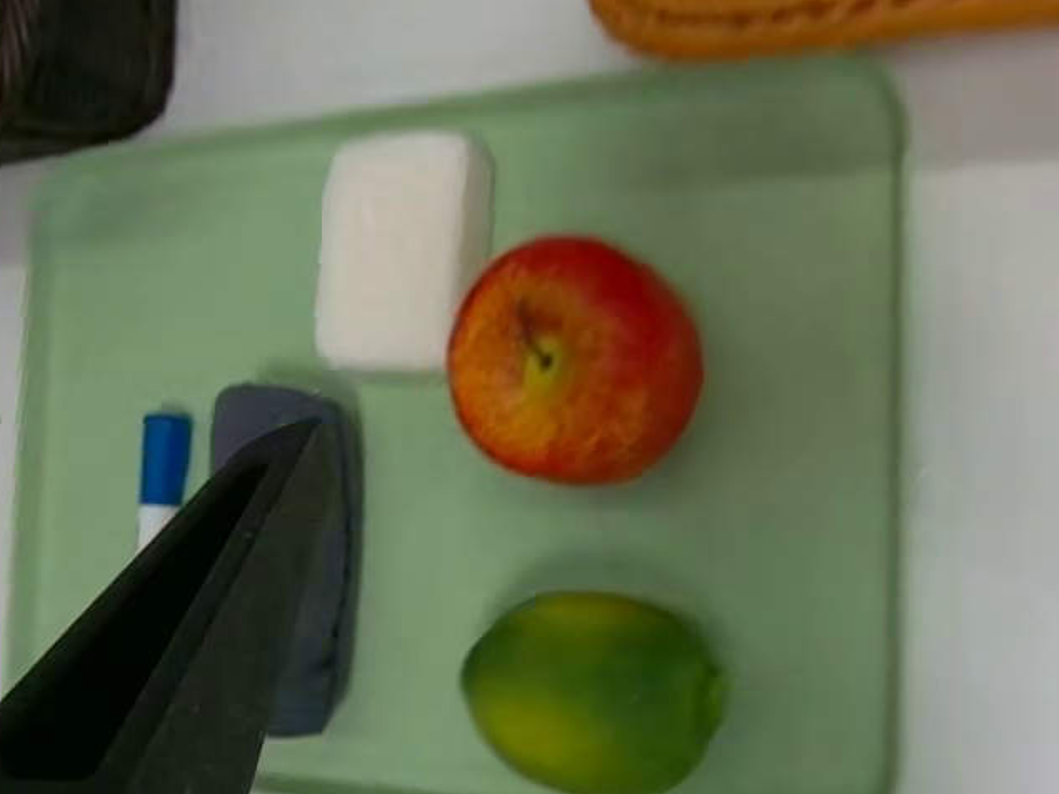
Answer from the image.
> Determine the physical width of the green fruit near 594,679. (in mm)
About 80 mm.
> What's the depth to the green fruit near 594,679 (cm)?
About 31.8 cm.
